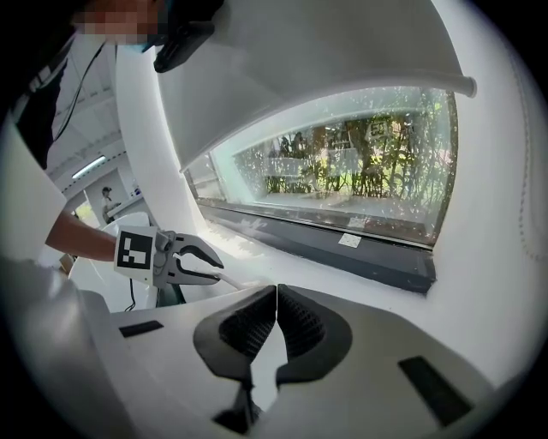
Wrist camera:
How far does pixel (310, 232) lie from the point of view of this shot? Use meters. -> 0.305 meters.
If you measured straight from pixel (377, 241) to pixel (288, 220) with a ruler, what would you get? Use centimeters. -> 23.0 centimeters.
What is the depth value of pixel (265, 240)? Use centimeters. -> 37.6 centimeters.
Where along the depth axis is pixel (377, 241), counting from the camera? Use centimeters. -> 22.2 centimeters.
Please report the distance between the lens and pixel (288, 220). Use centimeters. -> 37.4 centimeters.
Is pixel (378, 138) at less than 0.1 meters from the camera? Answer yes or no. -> No.
